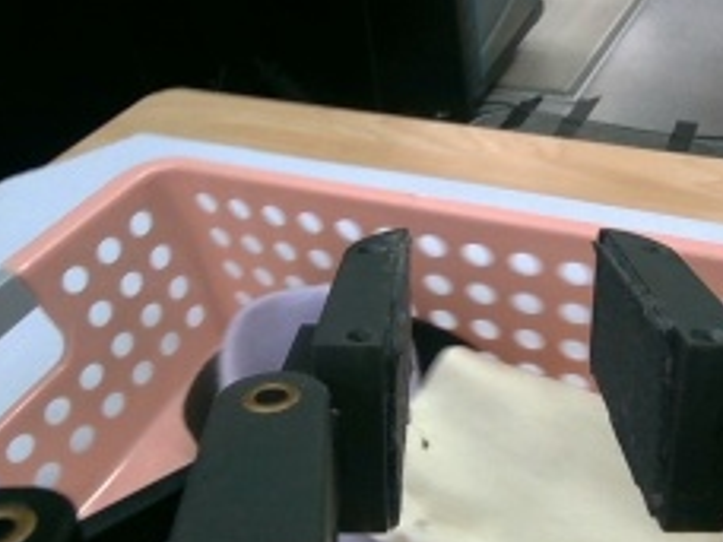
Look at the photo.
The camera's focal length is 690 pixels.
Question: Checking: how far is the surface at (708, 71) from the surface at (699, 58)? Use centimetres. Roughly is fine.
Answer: Roughly 7 cm.

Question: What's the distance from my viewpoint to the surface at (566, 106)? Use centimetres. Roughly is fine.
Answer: Roughly 168 cm.

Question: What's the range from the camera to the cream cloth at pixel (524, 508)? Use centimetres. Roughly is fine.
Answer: Roughly 16 cm.

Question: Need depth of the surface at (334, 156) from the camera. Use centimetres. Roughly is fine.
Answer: Roughly 43 cm.

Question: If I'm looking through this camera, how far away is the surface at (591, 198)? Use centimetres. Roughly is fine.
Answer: Roughly 35 cm.

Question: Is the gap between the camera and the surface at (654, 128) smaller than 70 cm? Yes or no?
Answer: No.

